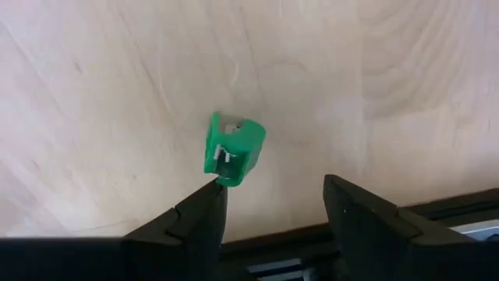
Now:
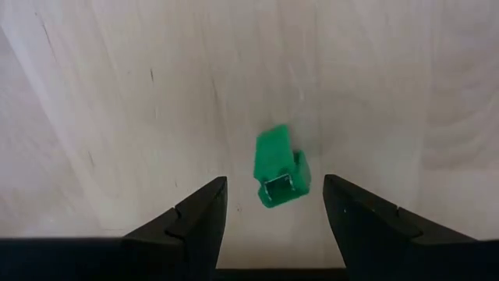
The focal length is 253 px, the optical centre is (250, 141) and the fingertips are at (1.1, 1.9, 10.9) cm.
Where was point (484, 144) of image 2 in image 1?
[416, 88]
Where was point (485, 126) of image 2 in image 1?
[414, 71]
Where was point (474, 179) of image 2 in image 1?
[413, 123]
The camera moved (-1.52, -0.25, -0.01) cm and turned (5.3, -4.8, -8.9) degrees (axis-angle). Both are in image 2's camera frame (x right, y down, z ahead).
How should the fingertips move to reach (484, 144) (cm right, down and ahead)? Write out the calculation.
In image 1: (416, 88)
Lens distortion: small
Corrected for the turn = (416, 88) rotated by (-5.3, 4.8, 8.9) degrees = (451, 139)
Parallax in x = 451 - 484 = -33 px
Pixels from centre = 451 - 250 = 201 px
Depth = (focal length * move right - pixels from centre * move ahead) / parallax = (253 * (-1.52) - 201 * (-0.01)) / (-33) = (-384.56 - (-2.01)) / (-33) = -382.55 / (-33) = 11.6 cm
Right of the camera ~ 10.9 cm
Down from the camera ~ 0.1 cm
Offset = (right, down, depth) - fingertips = (10.9, 0.1, 11.6) - (1.1, 1.9, 10.9) = (9.8, -1.8, 0.7) cm
Between the fingers? no
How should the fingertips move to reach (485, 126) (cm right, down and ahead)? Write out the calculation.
In image 1: (414, 71)
Lens distortion: small
Corrected for the turn = (414, 71) rotated by (-5.3, 4.8, 8.9) degrees = (450, 121)
Parallax in x = 450 - 485 = -35 px
Pixels from centre = 450 - 250 = 200 px
Depth = (focal length * move right - pixels from centre * move ahead) / parallax = (253 * (-1.52) - 200 * (-0.01)) / (-35) = (-384.56 - (-2)) / (-35) = -382.56 / (-35) = 10.9 cm
Right of the camera = (x - centre x) * depth / focal length = (485 - 250) * 10.9 / 253 = 10.1 cm
Down from the camera = (y - centre y) * depth / focal length = (126 - 141) * 10.9 / 253 = -0.6 cm
Offset = (right, down, depth) - fingertips = (10.1, -0.6, 10.9) - (1.1, 1.9, 10.9) = (9.0, -2.5, 0.0) cm
Between the fingers? no
